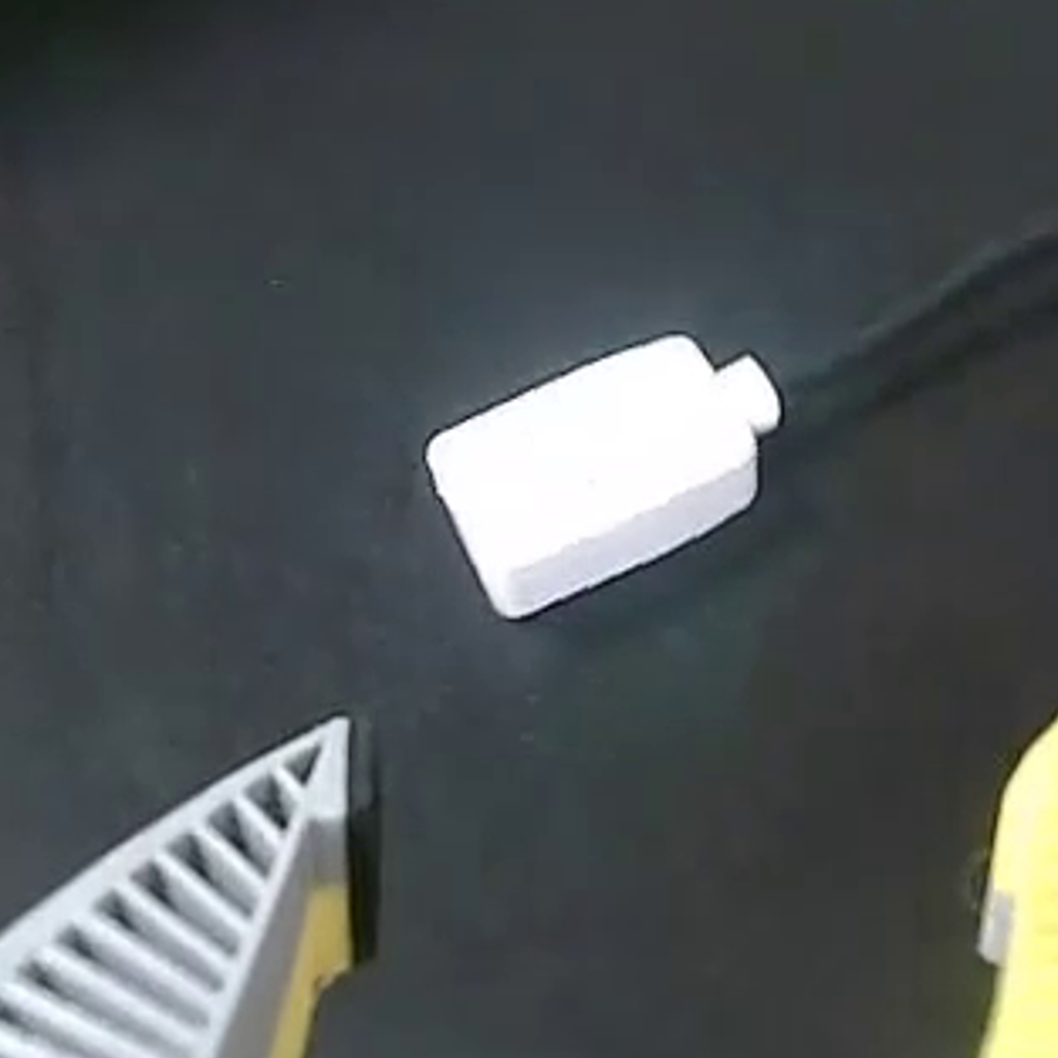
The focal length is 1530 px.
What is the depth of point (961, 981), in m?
0.21
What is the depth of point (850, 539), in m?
0.25
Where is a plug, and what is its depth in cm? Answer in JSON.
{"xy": [603, 468], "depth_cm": 24.4}
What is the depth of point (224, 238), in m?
0.31
